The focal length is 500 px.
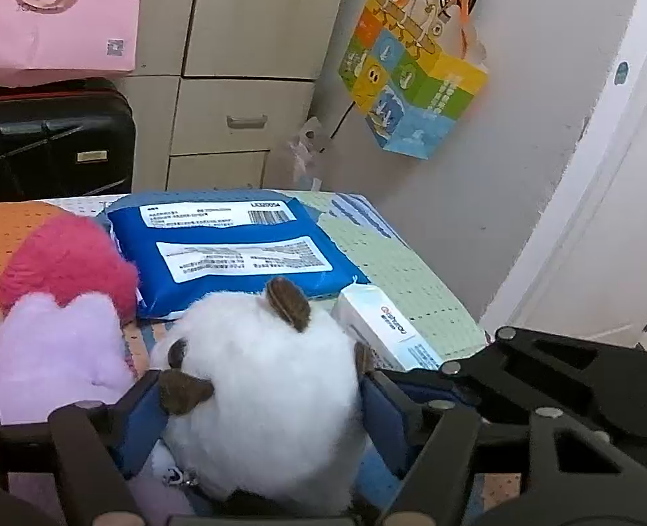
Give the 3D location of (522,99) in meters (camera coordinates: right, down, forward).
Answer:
(0.314, -0.249, 0.697)

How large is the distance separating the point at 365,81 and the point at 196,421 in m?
0.81

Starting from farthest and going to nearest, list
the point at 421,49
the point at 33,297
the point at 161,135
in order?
the point at 161,135 → the point at 421,49 → the point at 33,297

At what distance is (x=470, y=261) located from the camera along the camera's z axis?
2.748ft

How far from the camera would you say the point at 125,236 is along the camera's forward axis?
0.24 metres

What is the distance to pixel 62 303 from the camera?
18.3 cm

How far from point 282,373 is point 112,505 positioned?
0.08 meters

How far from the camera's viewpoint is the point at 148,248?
23.0cm

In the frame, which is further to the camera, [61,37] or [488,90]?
[488,90]

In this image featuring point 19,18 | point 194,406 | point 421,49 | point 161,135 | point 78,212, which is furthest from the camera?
point 161,135

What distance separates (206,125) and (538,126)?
696 millimetres

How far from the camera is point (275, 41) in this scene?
100.4 centimetres

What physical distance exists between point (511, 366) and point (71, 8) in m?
0.75

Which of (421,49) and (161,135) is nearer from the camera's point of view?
(421,49)

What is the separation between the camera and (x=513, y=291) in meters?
0.81

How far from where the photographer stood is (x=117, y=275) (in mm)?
198

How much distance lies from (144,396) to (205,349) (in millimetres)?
26

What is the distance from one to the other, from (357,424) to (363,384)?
0.01 meters

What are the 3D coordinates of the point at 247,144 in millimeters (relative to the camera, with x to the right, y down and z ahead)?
(-177, -281, 1143)

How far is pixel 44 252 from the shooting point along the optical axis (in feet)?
0.61

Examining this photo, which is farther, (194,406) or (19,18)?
(19,18)

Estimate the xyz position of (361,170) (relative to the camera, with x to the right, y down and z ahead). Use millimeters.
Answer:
(84, -200, 1063)

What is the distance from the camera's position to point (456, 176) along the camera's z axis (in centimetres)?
83.5
